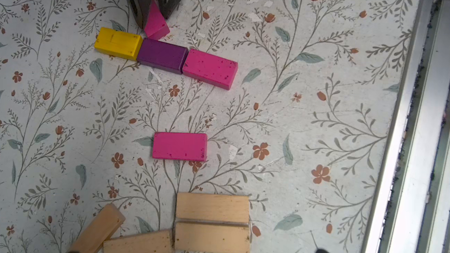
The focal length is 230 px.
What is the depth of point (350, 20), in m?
0.265
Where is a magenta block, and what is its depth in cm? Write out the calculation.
Pixel: (175, 146)
Endpoints: (153, 145), (206, 147)
Apparent span = sqrt((206 - 153)^2 + (147 - 145)^2) = 53 px
True span: about 6.0 cm
Depth = focal length * true span / apparent span = 230 * 6.0 / 53 = 26.0 cm
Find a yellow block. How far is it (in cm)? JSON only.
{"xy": [117, 43], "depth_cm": 29.7}
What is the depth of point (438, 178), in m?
0.222
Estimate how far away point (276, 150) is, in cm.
25.2
